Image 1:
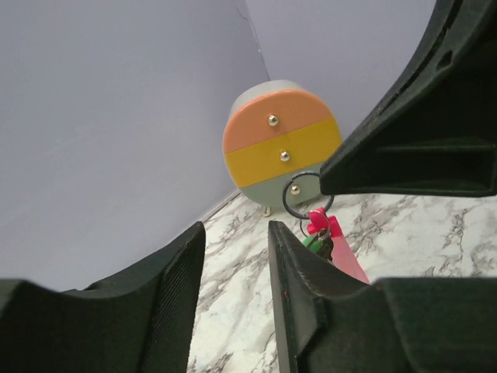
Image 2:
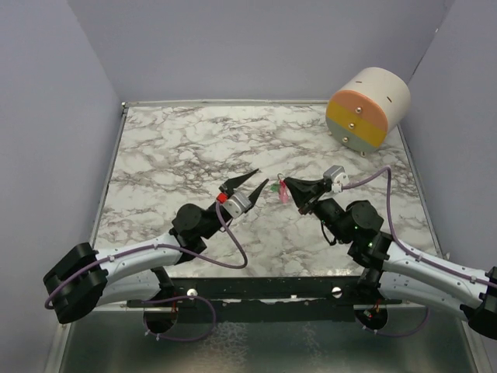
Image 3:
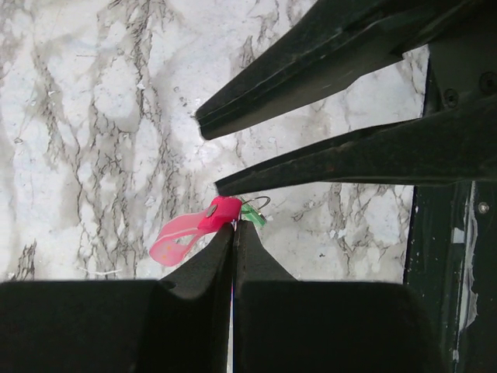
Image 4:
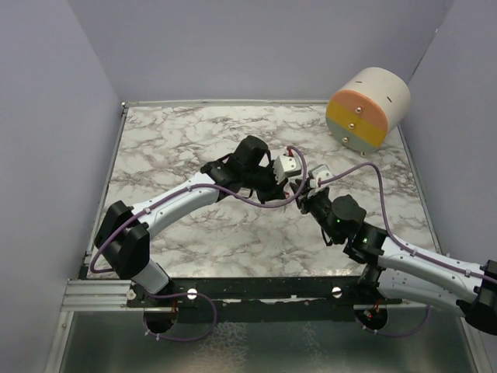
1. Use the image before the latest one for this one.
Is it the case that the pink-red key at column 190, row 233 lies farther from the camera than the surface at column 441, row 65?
yes
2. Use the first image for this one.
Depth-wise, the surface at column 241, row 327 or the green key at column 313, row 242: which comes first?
the green key at column 313, row 242
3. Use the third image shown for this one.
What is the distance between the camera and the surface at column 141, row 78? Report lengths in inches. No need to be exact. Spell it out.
thirteen inches
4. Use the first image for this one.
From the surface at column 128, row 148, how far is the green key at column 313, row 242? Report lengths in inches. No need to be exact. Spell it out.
twenty-three inches
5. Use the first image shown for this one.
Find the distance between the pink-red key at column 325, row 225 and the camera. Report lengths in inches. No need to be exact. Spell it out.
seven inches
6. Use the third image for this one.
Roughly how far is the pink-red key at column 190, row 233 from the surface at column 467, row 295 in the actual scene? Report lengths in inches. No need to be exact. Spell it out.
thirteen inches
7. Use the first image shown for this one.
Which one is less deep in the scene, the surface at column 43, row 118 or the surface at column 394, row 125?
the surface at column 394, row 125
